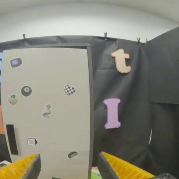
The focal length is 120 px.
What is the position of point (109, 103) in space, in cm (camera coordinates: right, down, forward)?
(19.5, 14.4, 116.9)

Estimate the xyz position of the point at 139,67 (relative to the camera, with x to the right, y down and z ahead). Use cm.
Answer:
(53.1, -27.2, 123.0)

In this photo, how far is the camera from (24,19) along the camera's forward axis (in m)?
1.129

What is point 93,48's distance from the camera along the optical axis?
3.930ft

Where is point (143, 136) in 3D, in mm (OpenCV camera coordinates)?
(595, 526, 1141)

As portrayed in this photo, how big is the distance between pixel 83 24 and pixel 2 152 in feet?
5.784

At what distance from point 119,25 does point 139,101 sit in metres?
1.051

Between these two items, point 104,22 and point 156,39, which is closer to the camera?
point 156,39

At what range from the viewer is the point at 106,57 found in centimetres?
121.4

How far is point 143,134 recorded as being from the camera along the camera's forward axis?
114.6cm

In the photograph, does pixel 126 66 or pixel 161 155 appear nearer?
pixel 161 155

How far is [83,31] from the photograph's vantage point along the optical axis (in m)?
1.216

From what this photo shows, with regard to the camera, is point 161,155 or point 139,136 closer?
point 161,155

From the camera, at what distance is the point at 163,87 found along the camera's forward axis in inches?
37.38

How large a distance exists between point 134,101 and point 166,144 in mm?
592

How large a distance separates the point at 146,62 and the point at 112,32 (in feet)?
1.700

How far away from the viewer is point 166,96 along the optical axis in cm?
91.2

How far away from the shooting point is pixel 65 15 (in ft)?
3.985

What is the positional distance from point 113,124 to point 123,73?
0.583m

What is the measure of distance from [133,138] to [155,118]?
1.130ft

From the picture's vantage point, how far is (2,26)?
1070 mm
